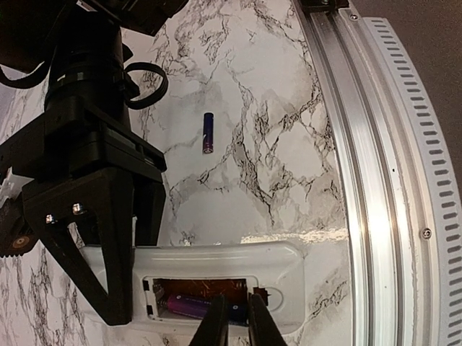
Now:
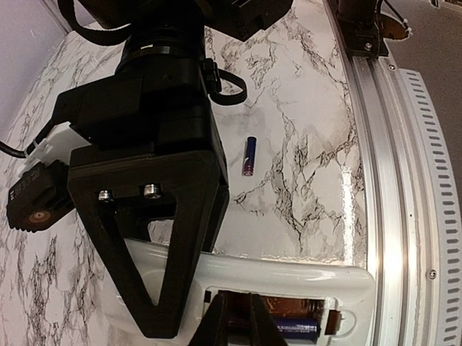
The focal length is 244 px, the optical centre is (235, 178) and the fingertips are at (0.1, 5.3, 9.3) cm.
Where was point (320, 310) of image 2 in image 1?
[246, 288]
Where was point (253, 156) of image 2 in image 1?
[211, 132]
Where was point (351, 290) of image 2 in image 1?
[273, 267]
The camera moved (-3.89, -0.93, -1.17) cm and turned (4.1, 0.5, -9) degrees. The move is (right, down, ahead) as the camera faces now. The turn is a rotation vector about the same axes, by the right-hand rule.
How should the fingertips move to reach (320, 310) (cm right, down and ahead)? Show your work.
Match in image 1: (246, 288)
Lens distortion: too large to triangulate
Depth ≈ 8.8 cm
Right of the camera ≈ 3.6 cm
Down from the camera ≈ 5.6 cm
From the fingertips = (right, down, depth) - fingertips = (3.6, 5.6, 8.8) - (0.1, 5.3, 9.3) = (3.5, 0.3, -0.5) cm
Is that point where the fingertips would close? maybe
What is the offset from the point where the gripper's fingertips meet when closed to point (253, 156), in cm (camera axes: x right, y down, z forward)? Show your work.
Match in image 1: (211, 132)
Lens distortion: small
Corrected for the turn = (211, 132) rotated by (-4.1, -0.5, 9) degrees = (215, 146)
Shift in x = 215 - 253 = -38 px
Pixels from centre = 215 - 235 = -20 px
Depth = (focal length * move right - pixels from centre * move ahead) / shift = (244 * (-3.89) - (-20) * (-1.17)) / (-38) = (-949.16 - 23.4) / (-38) = -972.56 / (-38) = 25.6 cm
Right of the camera = (x - centre x) * depth / focal length = (253 - 235) * 25.6 / 244 = 1.9 cm
Down from the camera = (y - centre y) * depth / focal length = (156 - 178) * 25.6 / 244 = -2.3 cm
From the fingertips = (right, down, depth) - fingertips = (1.9, -2.3, 25.6) - (0.1, 5.3, 9.3) = (1.8, -7.6, 16.3) cm
Is that point where the fingertips would close? no
